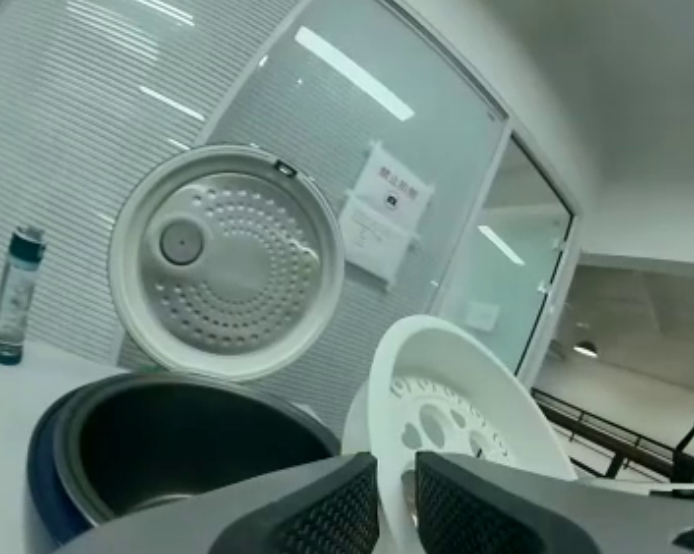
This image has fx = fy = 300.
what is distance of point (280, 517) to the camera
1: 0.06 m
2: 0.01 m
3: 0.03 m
1
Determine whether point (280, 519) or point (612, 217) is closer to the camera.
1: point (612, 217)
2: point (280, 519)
2
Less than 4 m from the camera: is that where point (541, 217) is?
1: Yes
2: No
1
